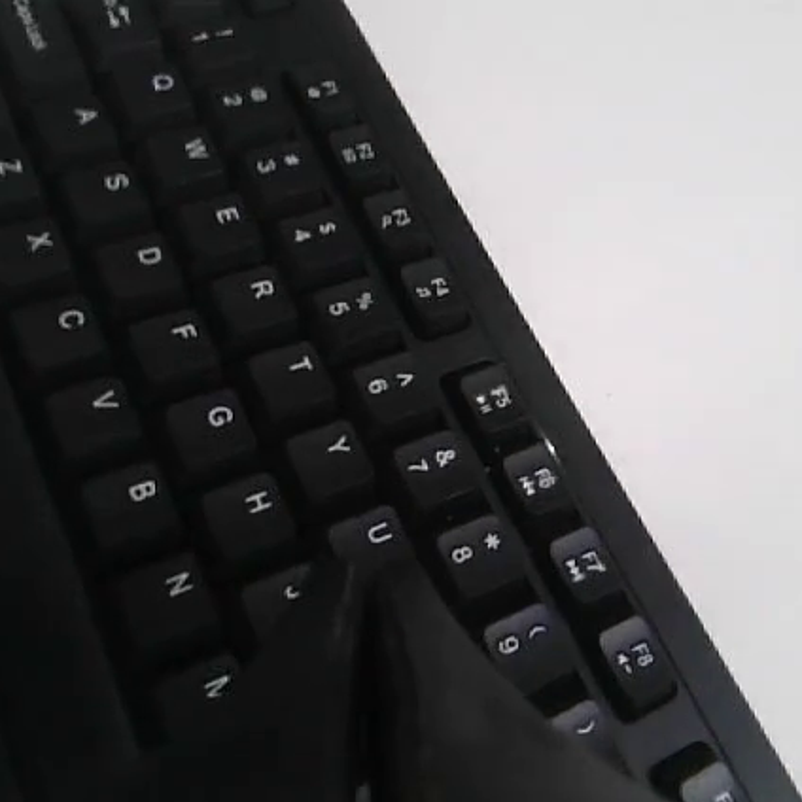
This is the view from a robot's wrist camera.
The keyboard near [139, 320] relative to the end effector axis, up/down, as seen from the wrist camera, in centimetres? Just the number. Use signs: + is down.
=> -2.6
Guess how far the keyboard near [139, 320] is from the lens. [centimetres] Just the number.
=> 18.7
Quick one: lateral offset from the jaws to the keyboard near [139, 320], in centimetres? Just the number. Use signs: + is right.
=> -4.4
